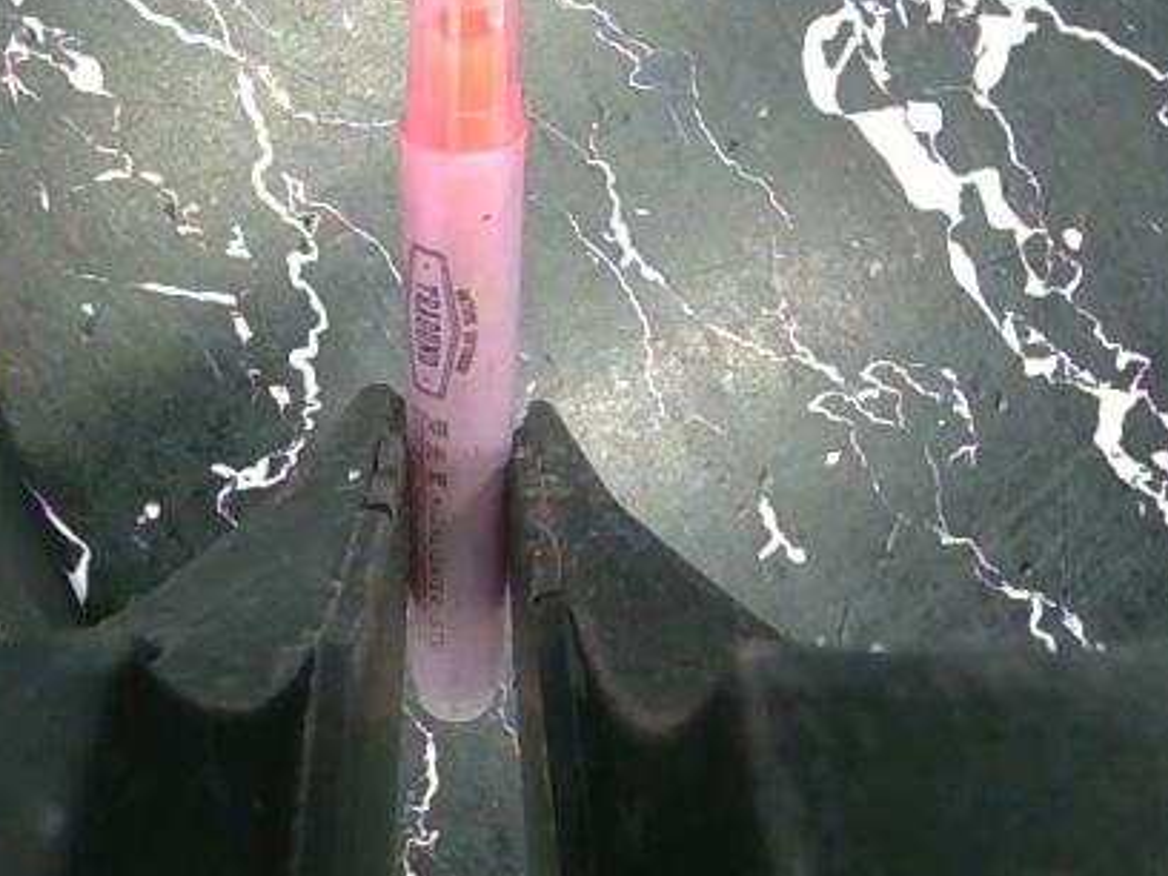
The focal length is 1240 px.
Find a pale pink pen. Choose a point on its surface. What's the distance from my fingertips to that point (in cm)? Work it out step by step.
Where the fingertips would meet: pixel (458, 417), depth: about 14.9 cm
Pale pink pen: pixel (465, 230), depth: about 10.7 cm
Forward = object depth - fingertip depth = 10.7 - 14.9 = -4.2 cm
Right of the fingertips: about 0.1 cm
Down from the fingertips: about -2.1 cm
Total distance = sqrt(forward^2 + right^2 + down^2) = sqrt((-4.2)^2 + 0.1^2 + (-2.1)^2) = 4.7 cm
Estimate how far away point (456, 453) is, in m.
0.12
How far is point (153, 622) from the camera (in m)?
0.08
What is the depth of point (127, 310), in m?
0.23
